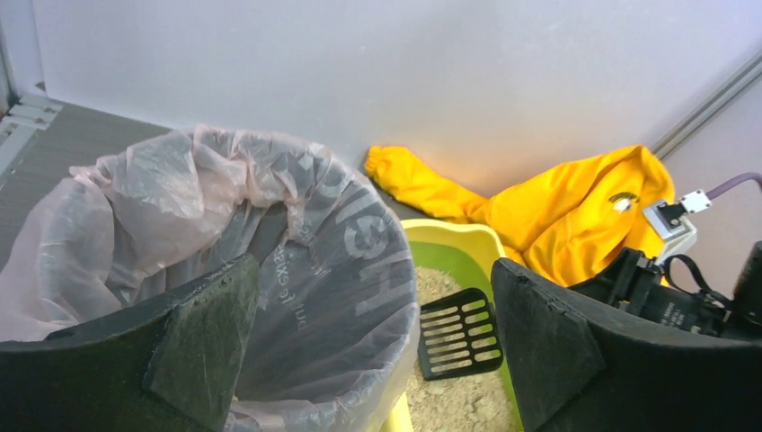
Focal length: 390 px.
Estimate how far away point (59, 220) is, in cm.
20.1
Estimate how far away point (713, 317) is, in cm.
32.7
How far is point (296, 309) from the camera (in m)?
0.336
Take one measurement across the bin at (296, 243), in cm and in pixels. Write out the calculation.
Real size ≈ 22.8 cm
Edge pixels: (46, 195), (415, 349)
Size in the image = √((415 − 46)² + (349 − 195)²) = 400 px
